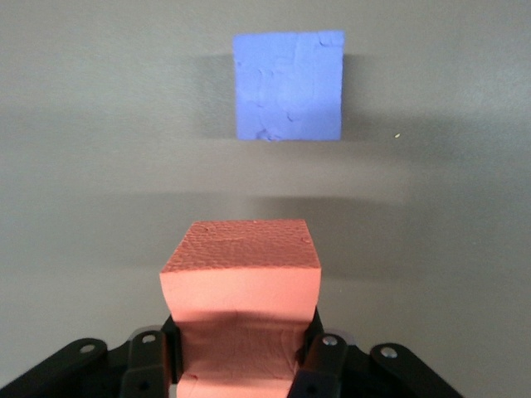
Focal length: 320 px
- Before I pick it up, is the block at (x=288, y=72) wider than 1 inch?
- Yes.
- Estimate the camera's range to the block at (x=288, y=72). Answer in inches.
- 7.1 inches.
